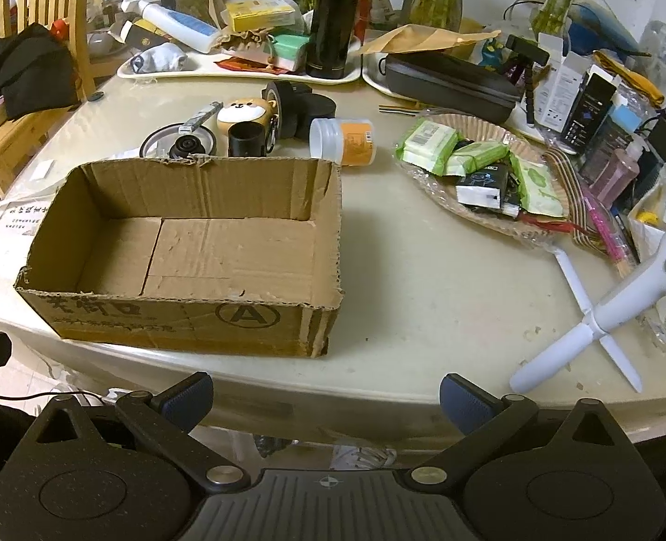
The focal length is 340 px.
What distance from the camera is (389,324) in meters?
0.278

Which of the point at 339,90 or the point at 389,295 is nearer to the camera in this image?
the point at 389,295

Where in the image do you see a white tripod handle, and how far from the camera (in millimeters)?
(611,304), 241 millimeters

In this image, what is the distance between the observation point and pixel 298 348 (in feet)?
0.767

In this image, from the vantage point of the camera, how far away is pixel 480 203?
343 mm

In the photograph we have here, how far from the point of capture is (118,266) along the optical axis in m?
0.262

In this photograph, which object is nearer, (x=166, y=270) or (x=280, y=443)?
(x=166, y=270)

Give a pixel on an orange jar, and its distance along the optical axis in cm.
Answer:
(351,140), 33.8 cm

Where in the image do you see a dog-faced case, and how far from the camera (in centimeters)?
[244,112], 35.0 centimeters

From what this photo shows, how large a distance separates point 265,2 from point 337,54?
17.0 centimetres

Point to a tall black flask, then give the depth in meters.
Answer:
[332,26], 0.428 meters

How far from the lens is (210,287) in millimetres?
267

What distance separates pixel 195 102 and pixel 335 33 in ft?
0.755

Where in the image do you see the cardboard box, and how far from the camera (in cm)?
[184,316], 19.2 cm

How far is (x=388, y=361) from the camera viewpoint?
0.259 m

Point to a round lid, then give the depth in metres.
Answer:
(156, 140), 0.355 metres

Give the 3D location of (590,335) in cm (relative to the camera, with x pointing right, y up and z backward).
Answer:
(24.9, -5.9, -26.6)

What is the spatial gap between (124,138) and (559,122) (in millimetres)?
701

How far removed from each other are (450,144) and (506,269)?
0.157m

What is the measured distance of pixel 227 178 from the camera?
0.263m

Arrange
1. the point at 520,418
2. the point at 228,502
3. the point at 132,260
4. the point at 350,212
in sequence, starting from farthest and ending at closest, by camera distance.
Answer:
1. the point at 350,212
2. the point at 132,260
3. the point at 520,418
4. the point at 228,502

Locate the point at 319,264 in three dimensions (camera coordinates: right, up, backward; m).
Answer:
(-0.010, 0.005, -0.260)

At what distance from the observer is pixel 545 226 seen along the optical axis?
1.074ft
